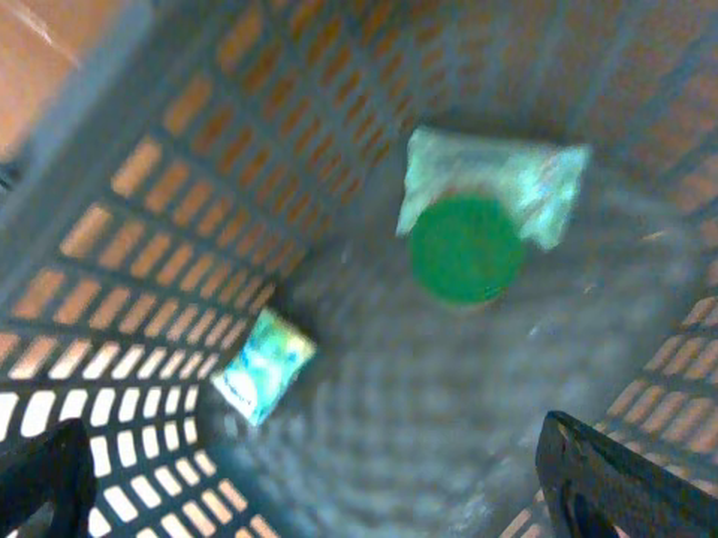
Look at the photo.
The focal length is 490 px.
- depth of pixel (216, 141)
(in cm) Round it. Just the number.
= 24
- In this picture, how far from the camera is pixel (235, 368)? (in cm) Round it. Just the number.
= 37
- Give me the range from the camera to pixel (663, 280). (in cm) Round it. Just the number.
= 35
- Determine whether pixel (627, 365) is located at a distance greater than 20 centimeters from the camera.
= yep
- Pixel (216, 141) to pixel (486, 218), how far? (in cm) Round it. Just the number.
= 20
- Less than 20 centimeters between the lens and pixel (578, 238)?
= nope
